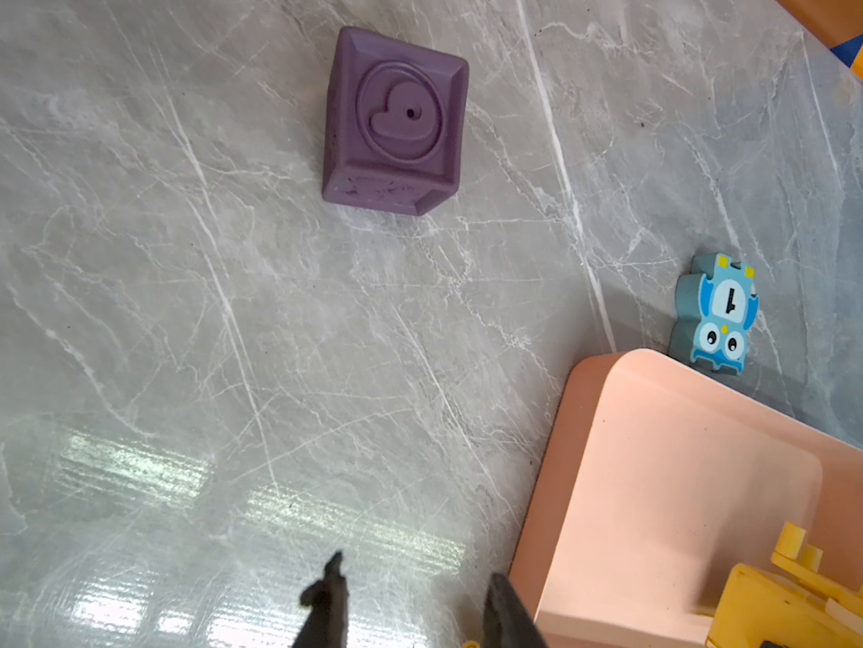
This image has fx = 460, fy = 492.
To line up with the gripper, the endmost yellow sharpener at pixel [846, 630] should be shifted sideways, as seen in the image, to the left.
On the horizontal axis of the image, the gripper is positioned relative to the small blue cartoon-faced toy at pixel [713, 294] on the left.
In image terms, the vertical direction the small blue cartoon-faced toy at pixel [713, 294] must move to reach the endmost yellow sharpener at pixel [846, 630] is down.
